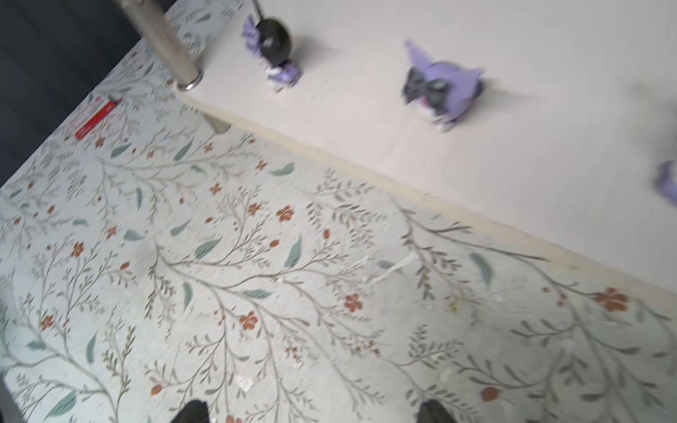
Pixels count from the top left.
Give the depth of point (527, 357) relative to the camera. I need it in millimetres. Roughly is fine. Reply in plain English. Estimated at 216 mm.
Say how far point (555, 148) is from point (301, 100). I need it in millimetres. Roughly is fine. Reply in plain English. Best guess: 183 mm.
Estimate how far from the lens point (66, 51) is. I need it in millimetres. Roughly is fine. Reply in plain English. 554 mm, roughly.
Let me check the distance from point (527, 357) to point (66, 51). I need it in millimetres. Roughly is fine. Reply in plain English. Estimated: 753 mm.
